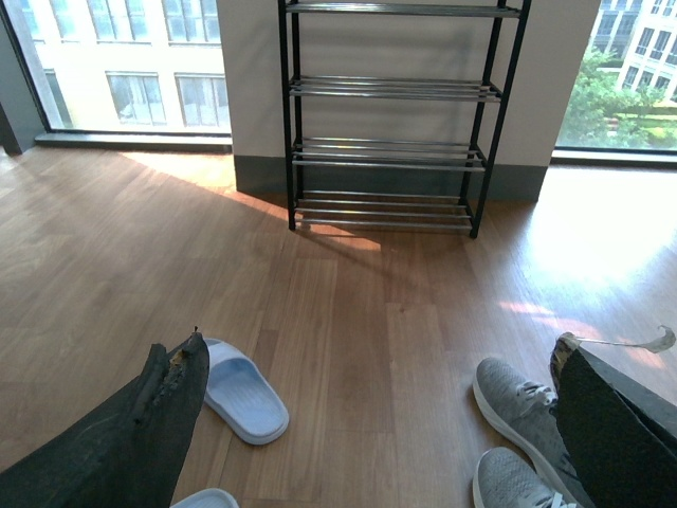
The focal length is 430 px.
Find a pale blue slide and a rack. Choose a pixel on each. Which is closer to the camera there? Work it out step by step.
Pale blue slide: at (238, 394), depth ≈ 67.2 cm
Rack: at (431, 212), depth ≈ 126.7 cm
Comparison: 67.2 < 126.7
Closer: pale blue slide
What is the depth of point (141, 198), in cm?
131.3
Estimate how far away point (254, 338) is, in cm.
79.1
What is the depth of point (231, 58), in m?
1.165
